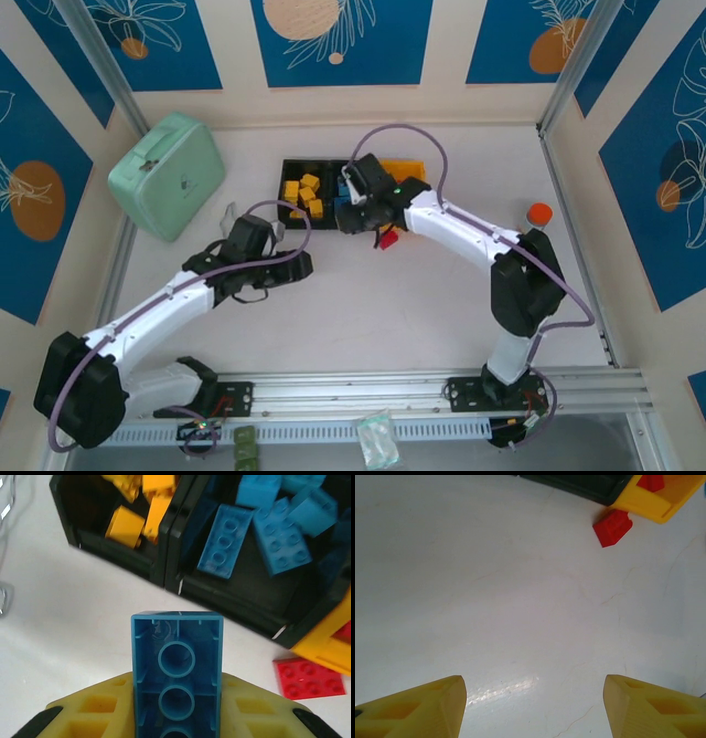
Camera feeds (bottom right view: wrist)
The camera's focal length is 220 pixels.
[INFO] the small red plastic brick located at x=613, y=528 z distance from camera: 26.4cm
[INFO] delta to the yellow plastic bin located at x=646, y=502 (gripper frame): Right by 14.0cm, up by 7.3cm, forward by 22.6cm
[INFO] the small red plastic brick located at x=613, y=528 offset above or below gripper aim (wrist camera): Up by 4.4cm
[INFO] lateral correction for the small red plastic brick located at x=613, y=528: Right
